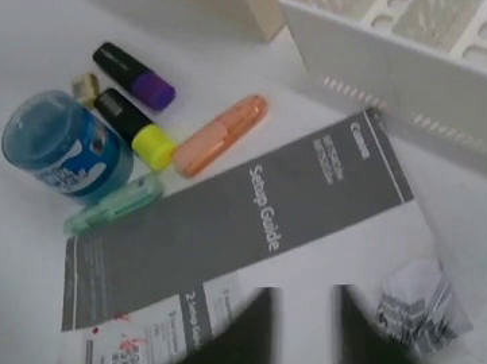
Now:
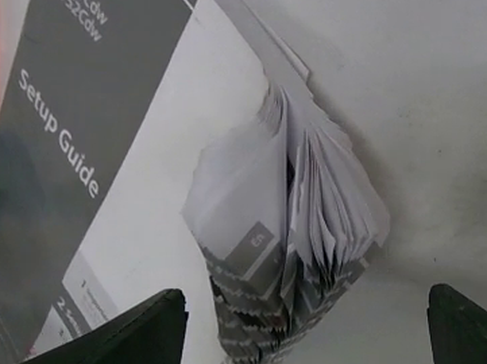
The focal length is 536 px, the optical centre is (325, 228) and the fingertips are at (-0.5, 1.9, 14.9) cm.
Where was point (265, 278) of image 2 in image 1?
[416, 322]
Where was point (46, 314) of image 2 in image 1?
[165, 297]
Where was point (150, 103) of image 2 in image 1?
[349, 226]
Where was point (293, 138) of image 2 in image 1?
[444, 278]
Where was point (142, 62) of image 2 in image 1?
[354, 207]
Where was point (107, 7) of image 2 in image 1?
[347, 174]
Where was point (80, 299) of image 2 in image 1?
[213, 300]
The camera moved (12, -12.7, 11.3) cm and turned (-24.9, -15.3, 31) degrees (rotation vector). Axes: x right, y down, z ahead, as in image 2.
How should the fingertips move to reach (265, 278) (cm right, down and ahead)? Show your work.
Match in image 1: (416, 322)
Lens distortion: small
With the camera's turn undone = (416, 322) rotated by (24.9, 15.3, -31) degrees = (551, -20)
Disparity in y = -20 - 278 = -298 px
Pixels from centre = -20 - 228 = -248 px
Depth = (focal length * move down - pixels from centre * move ahead) / disparity = (536 * (-12.7) - (-248) * 11.3) / (-298) = (-6807.2 - (-2802.4)) / (-298) = -4004.8 / (-298) = 13.4 cm
Right of the camera = (x - centre x) * depth / focal length = (265 - 325) * 13.4 / 536 = -1.5 cm
Down from the camera = (y - centre y) * depth / focal length = (278 - 228) * 13.4 / 536 = 1.2 cm
Offset = (right, down, depth) - fingertips = (-1.5, 1.2, 13.4) - (-0.5, 1.9, 14.9) = (-1.0, -0.7, -1.5) cm
If I closed now, would that point be between the fingertips? maybe
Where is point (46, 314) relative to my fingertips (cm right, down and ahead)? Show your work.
Match in image 1: (165, 297)
Lens distortion: small
With the camera's turn undone = (165, 297) rotated by (24.9, 15.3, -31) degrees = (301, 105)
Disparity in x = 301 - 46 = 255 px
Pixels from centre = 301 - 325 = -24 px
Depth = (focal length * move right - pixels from centre * move ahead) / disparity = (536 * 12 - (-24) * 11.3) / 255 = (6432 - (-271.2)) / 255 = 6703.2 / 255 = 26.3 cm
Right of the camera = (x - centre x) * depth / focal length = (46 - 325) * 26.3 / 536 = -13.7 cm
Down from the camera = (y - centre y) * depth / focal length = (314 - 228) * 26.3 / 536 = 4.2 cm
Offset = (right, down, depth) - fingertips = (-13.7, 4.2, 26.3) - (-0.5, 1.9, 14.9) = (-13.2, 2.3, 11.4) cm
If I closed now, would that point be between the fingertips? no
